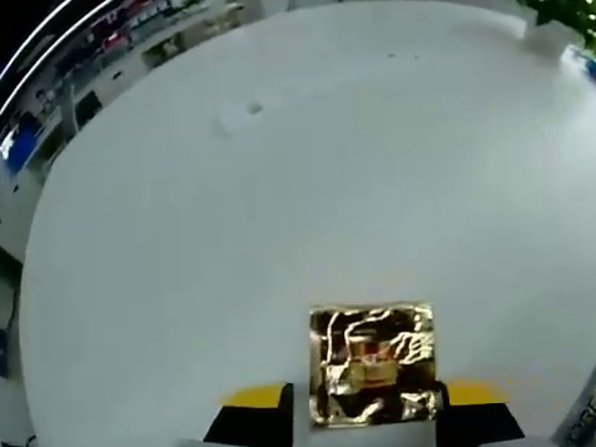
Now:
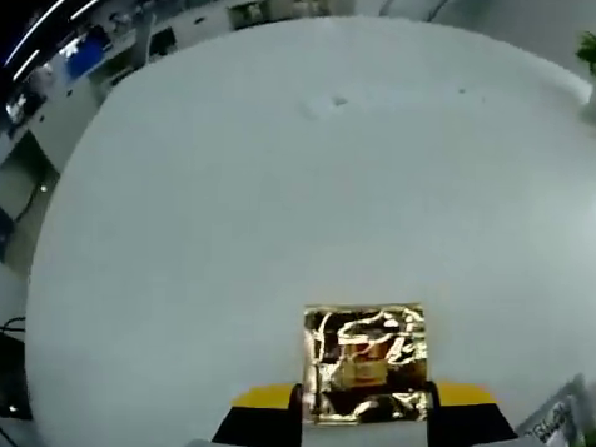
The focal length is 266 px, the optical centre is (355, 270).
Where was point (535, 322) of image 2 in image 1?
[553, 296]
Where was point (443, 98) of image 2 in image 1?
[371, 69]
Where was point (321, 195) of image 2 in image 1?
[254, 227]
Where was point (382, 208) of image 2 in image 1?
[331, 218]
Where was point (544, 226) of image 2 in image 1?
[527, 176]
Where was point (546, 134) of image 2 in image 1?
[494, 76]
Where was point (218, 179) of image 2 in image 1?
[144, 244]
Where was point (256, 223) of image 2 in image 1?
[191, 286]
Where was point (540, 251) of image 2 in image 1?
[533, 207]
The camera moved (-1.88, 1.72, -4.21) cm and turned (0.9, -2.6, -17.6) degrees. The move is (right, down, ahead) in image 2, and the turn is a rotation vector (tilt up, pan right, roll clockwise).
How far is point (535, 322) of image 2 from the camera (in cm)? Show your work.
In image 1: (553, 296)
Lens distortion: too large to triangulate
Depth ≈ 17.4 cm
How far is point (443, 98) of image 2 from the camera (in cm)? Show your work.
In image 1: (371, 69)
Lens distortion: too large to triangulate
Depth ≈ 29.8 cm
